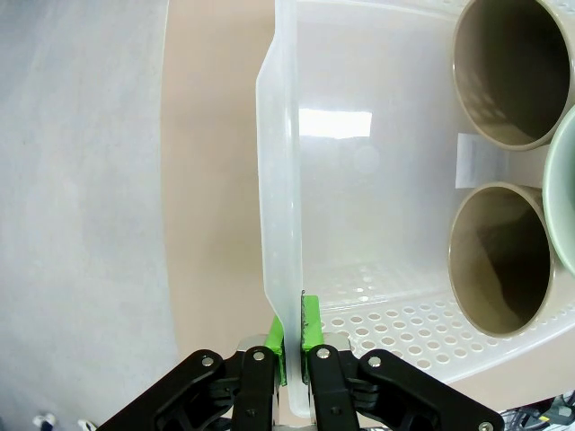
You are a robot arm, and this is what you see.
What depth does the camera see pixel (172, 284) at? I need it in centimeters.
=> 30.6 centimeters.
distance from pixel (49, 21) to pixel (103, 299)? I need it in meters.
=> 1.357 meters.
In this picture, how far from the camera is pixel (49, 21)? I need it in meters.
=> 1.019 meters.
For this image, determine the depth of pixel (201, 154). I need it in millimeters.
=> 274 millimeters.
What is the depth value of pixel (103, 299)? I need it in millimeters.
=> 1307 millimeters.
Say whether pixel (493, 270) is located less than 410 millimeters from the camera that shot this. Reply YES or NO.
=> YES.
